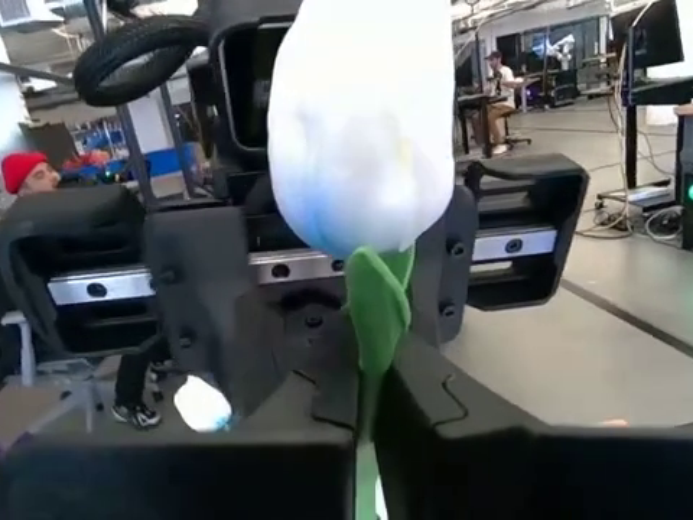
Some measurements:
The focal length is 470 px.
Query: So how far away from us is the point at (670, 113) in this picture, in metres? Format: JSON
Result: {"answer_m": 3.464}
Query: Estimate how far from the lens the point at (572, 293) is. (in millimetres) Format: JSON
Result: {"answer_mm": 2873}
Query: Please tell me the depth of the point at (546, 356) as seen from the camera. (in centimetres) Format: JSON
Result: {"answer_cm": 234.1}
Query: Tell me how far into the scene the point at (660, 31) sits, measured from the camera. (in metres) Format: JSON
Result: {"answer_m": 3.229}
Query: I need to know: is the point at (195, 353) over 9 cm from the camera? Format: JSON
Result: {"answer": true}
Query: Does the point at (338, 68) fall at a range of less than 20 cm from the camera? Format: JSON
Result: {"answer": true}
